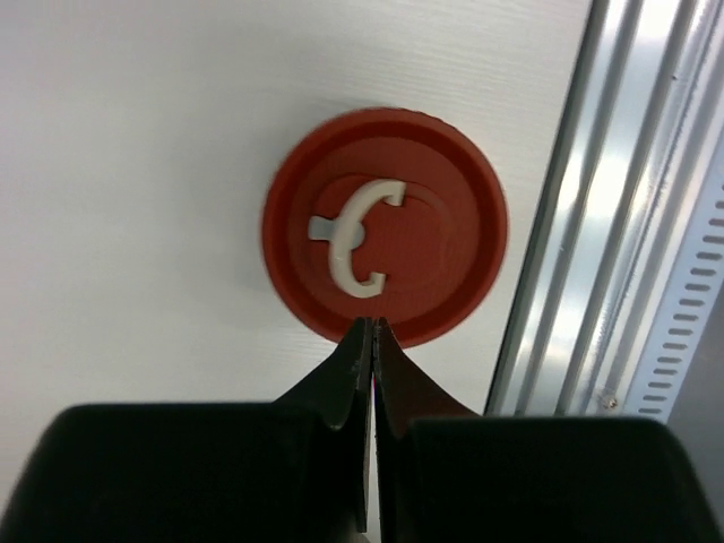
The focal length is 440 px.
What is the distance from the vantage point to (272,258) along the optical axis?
20.2 centimetres

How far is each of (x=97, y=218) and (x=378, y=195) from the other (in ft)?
0.557

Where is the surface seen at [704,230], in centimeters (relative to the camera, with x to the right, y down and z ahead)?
(21.5, -2.7, 28.0)

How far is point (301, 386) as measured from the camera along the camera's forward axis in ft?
0.292

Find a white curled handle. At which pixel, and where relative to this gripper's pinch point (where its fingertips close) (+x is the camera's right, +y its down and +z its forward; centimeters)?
(343, 241), offset (-1.1, -3.2, 3.6)

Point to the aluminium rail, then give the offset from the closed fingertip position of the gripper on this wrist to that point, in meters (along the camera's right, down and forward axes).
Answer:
(588,226), offset (0.137, -0.047, 0.126)

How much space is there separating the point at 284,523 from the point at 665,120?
30.7 cm

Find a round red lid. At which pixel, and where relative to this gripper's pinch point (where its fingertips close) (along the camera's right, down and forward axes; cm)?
[385,226], offset (0.7, -4.0, 5.3)

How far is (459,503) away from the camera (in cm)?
3.0

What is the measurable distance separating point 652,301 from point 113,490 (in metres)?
0.335

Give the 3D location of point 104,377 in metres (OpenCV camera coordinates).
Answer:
(-0.170, 0.068, 0.283)

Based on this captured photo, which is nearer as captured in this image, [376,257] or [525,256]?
[376,257]

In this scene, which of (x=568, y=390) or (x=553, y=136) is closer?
(x=553, y=136)

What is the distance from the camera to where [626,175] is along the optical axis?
0.266 metres

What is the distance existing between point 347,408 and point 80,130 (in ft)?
0.795

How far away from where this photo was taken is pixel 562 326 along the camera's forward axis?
0.974ft

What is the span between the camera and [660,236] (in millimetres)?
279

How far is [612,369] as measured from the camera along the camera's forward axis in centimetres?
30.8

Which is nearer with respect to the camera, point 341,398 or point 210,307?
point 341,398

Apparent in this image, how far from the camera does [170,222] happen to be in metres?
0.255
